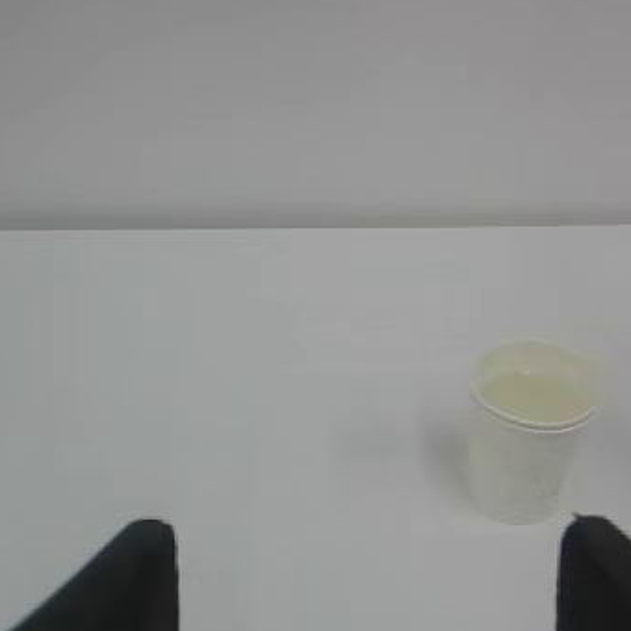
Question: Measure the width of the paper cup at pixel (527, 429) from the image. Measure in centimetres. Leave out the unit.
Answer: 5.8

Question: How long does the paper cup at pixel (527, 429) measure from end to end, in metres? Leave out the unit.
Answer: 0.102

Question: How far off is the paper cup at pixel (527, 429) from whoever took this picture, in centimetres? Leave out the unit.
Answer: 46.2

